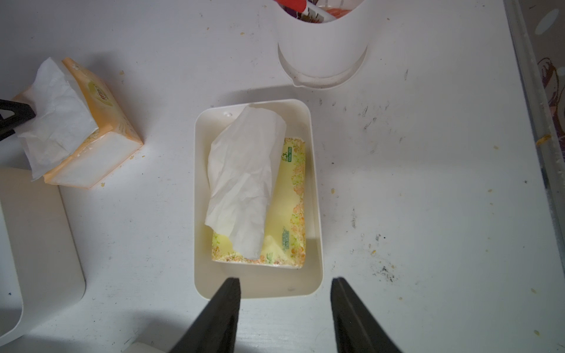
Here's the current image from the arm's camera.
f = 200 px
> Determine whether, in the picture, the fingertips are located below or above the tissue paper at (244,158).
below
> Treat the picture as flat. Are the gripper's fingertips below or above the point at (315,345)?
above
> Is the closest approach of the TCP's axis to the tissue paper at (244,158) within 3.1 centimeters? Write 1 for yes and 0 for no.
0
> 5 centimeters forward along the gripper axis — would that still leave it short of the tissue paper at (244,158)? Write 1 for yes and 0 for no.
1
